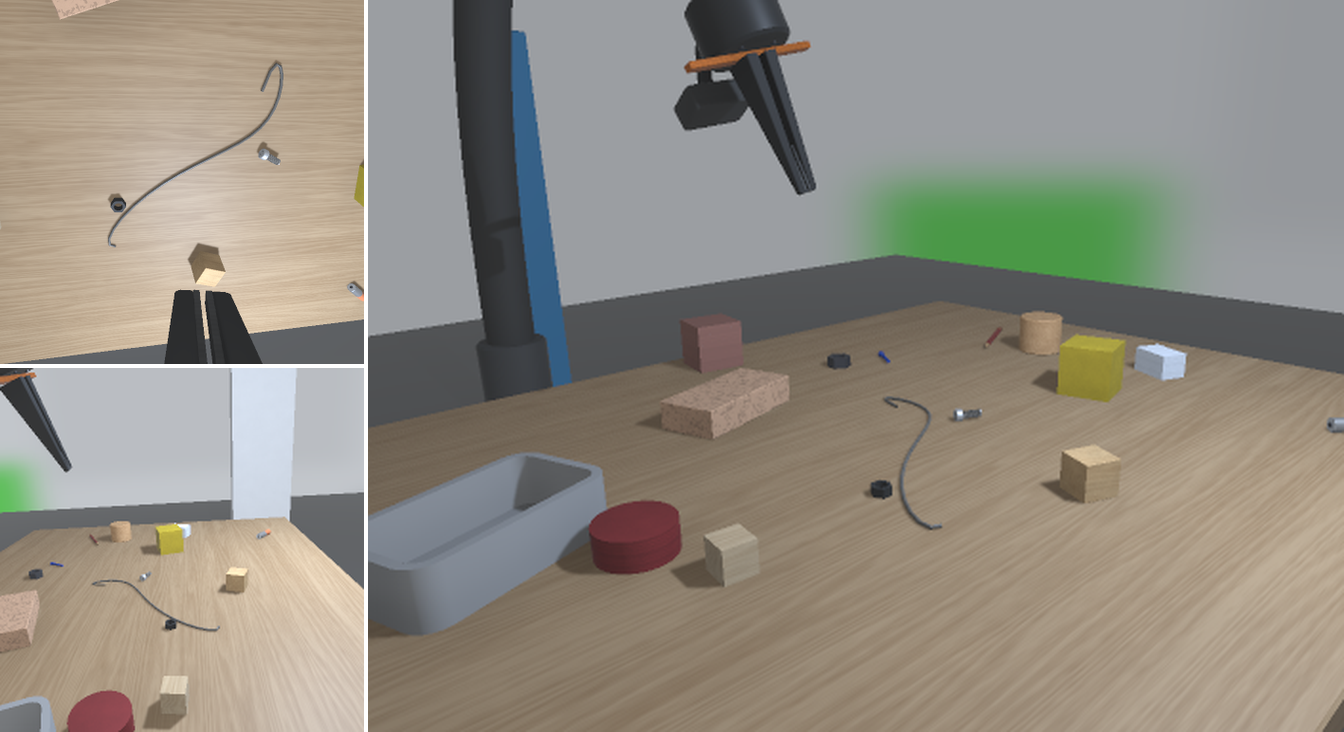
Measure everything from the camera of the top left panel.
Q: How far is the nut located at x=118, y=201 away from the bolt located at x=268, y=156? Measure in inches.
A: 7.3
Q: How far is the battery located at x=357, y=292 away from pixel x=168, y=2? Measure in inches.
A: 21.6
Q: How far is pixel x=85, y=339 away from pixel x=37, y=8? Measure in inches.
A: 19.0
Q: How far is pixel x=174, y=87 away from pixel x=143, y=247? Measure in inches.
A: 8.6
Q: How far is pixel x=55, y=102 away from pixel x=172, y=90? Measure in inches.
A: 4.5
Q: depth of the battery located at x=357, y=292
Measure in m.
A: 0.531
